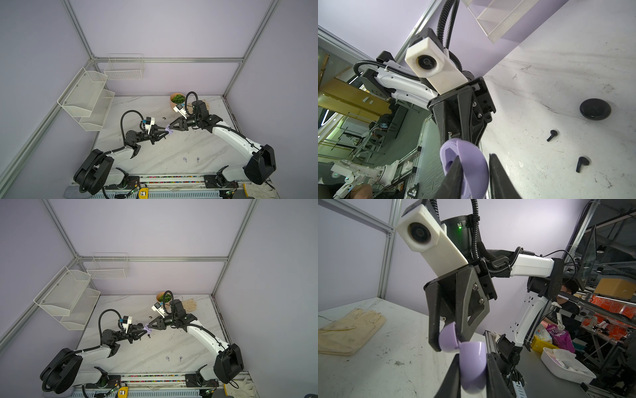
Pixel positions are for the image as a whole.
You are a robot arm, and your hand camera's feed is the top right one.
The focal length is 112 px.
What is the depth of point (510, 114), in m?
0.417
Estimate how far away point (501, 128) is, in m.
0.414
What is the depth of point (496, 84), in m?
0.555
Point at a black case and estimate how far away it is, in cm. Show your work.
Pixel: (595, 109)
Edge pixels: (595, 98), (595, 120)
Size in pixels = 120 − 98 = 22 px
Physical size ≈ 4.8 cm
Distance from the camera = focal length × physical size ÷ size in pixels = 112 × 4.8 ÷ 22 = 24.4 cm
